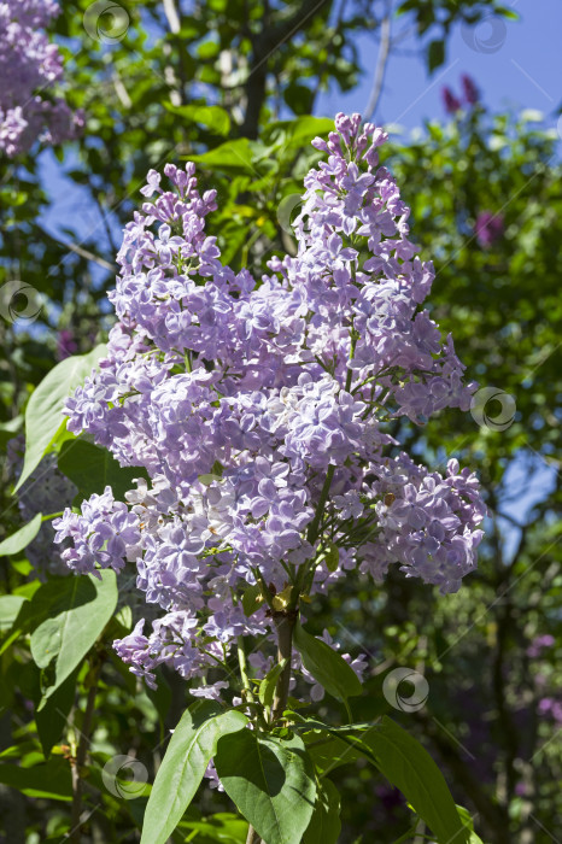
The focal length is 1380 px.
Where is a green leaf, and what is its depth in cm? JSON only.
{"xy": [52, 406], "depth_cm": 56.3}
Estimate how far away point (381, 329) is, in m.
0.46
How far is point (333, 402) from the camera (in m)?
0.44
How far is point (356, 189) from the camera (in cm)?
47.1
